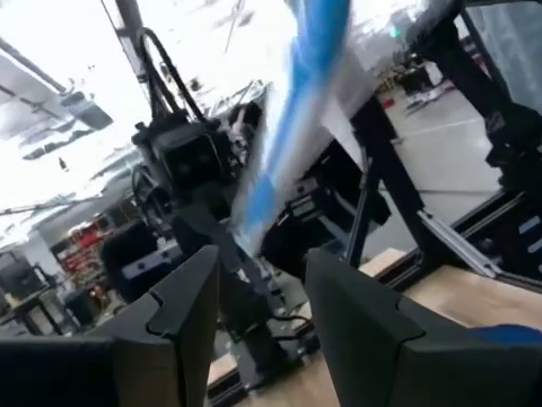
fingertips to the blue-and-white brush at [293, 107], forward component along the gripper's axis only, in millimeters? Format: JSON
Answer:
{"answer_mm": 21}
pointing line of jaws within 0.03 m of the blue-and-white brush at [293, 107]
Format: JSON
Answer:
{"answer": false}
